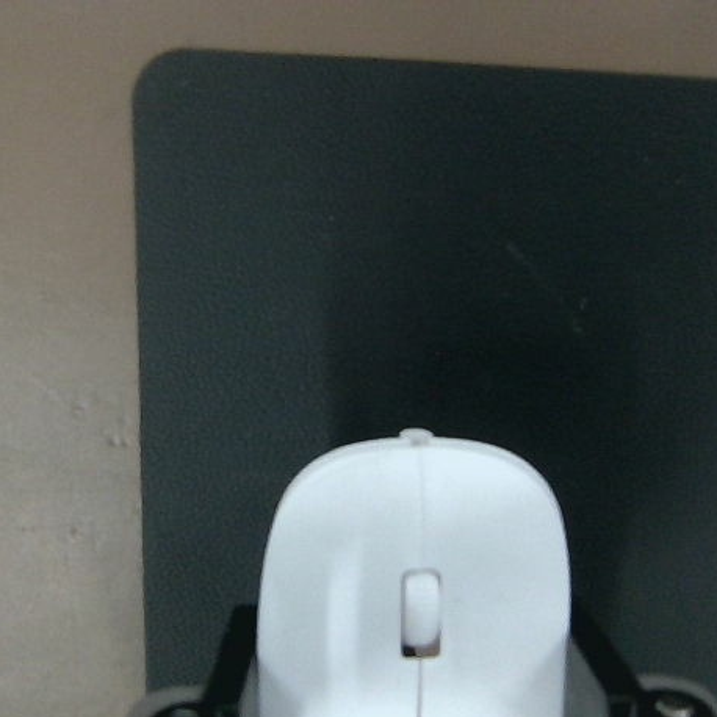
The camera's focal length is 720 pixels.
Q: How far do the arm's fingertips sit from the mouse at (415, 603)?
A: The gap is 3.1 centimetres.
